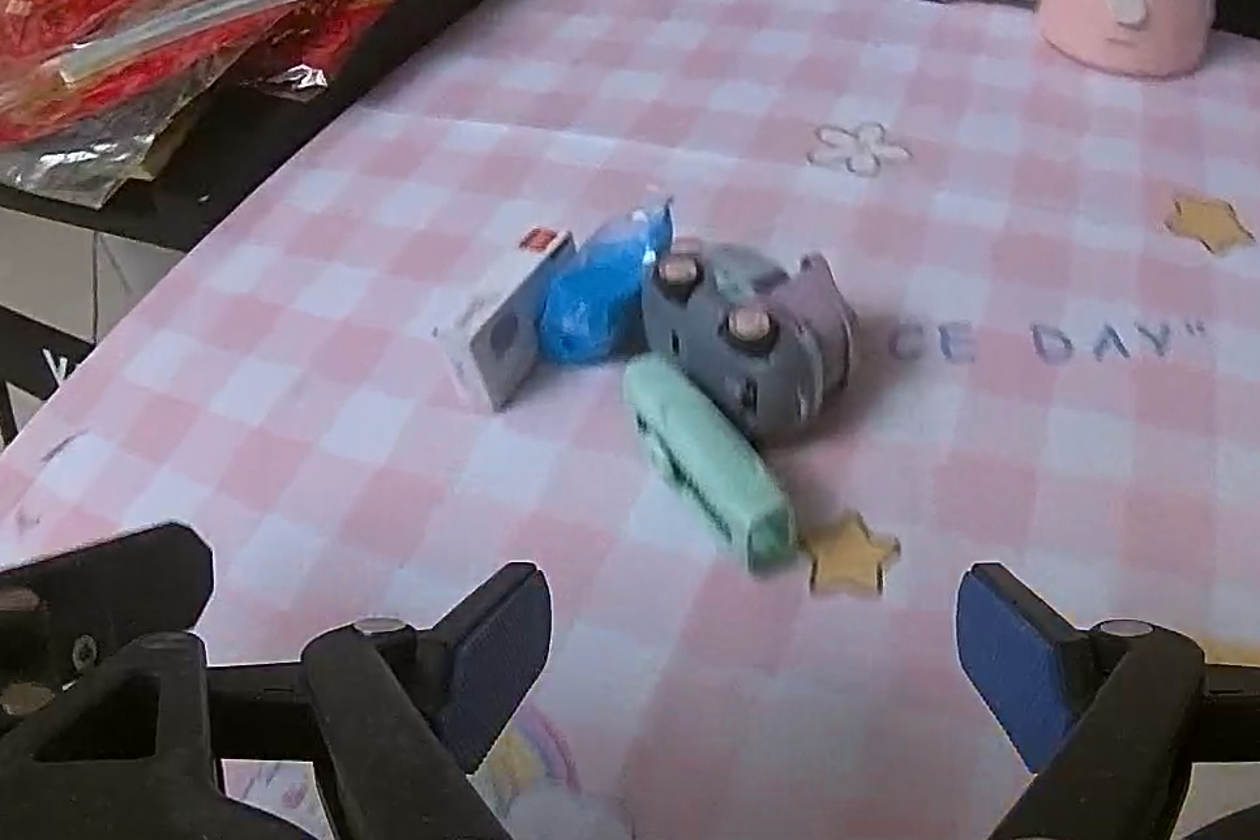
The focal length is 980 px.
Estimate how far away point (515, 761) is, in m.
0.218
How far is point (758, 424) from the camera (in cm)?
27.0
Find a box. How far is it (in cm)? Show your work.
Location: (489, 346)
Edges: (457, 385), (571, 245)
Span in pixels = √((571 − 457)² + (385 − 245)²) = 181 px
Physical span ≈ 5.8 cm
Distance = focal length × physical span ÷ span in pixels = 980 × 5.8 ÷ 181 = 31.4 cm
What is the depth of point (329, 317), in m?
0.337
